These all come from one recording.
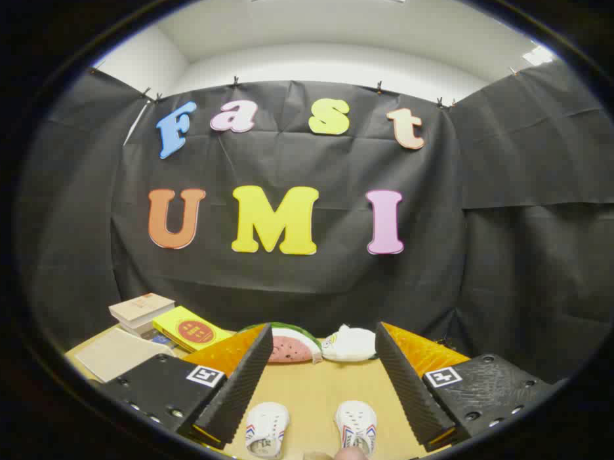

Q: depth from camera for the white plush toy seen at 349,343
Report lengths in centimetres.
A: Around 52 cm.
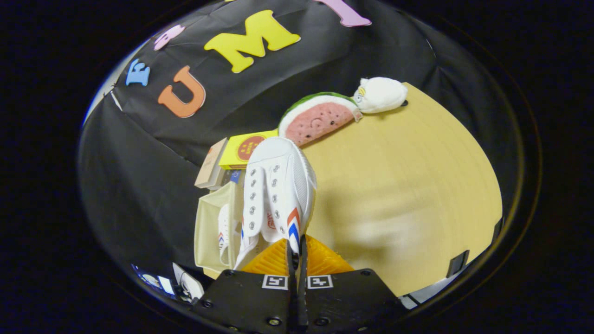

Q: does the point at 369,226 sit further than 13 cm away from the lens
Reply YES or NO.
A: YES.
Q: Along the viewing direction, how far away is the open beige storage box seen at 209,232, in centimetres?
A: Around 35 cm.
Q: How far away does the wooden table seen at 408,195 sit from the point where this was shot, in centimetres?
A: Around 27 cm.
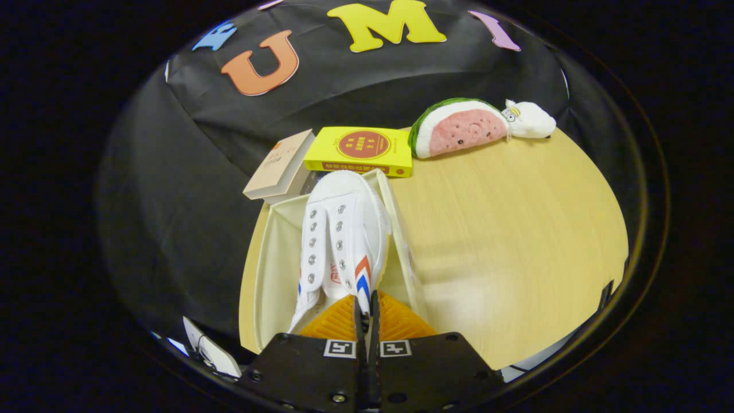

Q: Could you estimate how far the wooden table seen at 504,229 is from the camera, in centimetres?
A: Around 28 cm.
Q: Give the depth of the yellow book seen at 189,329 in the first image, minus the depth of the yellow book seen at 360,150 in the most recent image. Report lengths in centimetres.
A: 12 cm.
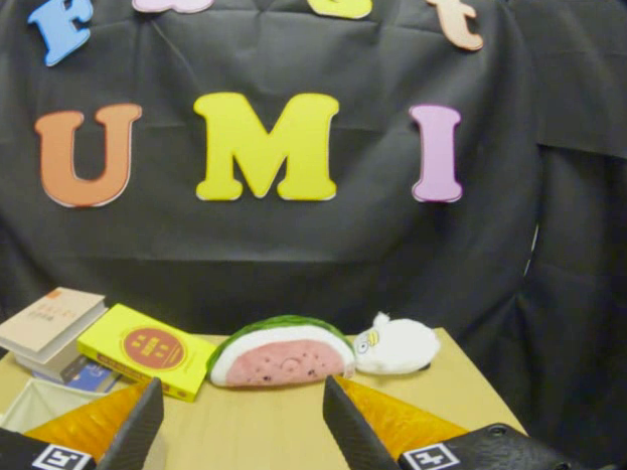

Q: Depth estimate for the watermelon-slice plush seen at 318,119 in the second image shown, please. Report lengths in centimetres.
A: Around 43 cm.
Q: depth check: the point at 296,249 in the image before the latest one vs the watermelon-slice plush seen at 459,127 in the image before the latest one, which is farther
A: The watermelon-slice plush seen at 459,127 in the image before the latest one.
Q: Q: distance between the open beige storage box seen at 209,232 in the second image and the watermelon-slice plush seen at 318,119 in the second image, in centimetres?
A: Around 52 cm.
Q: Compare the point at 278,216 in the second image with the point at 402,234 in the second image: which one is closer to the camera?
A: The point at 278,216 in the second image.
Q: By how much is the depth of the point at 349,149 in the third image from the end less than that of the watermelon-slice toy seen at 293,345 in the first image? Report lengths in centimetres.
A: 10 cm.
